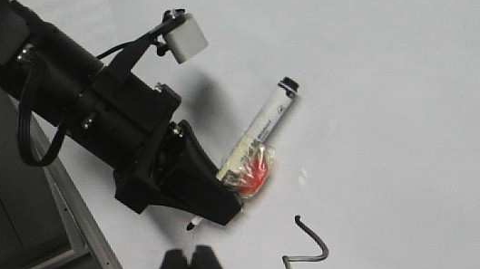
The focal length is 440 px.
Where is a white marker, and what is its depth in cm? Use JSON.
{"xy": [283, 95], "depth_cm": 33.2}
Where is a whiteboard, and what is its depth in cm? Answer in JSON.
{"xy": [376, 34], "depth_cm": 29.5}
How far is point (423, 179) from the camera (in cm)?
26.2
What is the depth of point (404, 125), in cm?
27.4
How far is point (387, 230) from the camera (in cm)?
27.0
